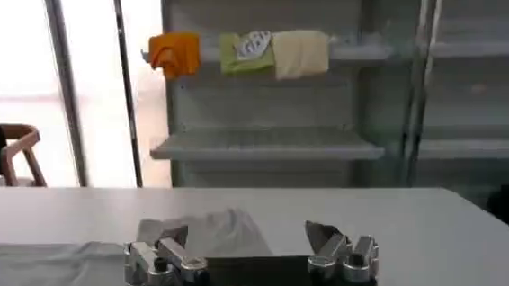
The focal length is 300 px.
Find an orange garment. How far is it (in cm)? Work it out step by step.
Location: (175, 54)
Endpoints: (150, 57), (199, 54)
Size in the image = √((199 - 150)² + (57 - 54)²) = 49 px
Physical size ≈ 17.8 cm
Depth = focal length × physical size / size in the image = 300 × 17.8 / 49 = 109.0 cm
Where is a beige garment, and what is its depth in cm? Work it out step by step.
Location: (299, 46)
Endpoints: (274, 56), (328, 52)
Size in the image = √((328 - 274)² + (56 - 52)²) = 54 px
Physical size ≈ 18.7 cm
Depth = focal length × physical size / size in the image = 300 × 18.7 / 54 = 103.9 cm
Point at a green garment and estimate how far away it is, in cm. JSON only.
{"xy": [233, 67], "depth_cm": 105.0}
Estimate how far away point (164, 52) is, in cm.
105.2
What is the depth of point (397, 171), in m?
1.078
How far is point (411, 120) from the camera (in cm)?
97.8
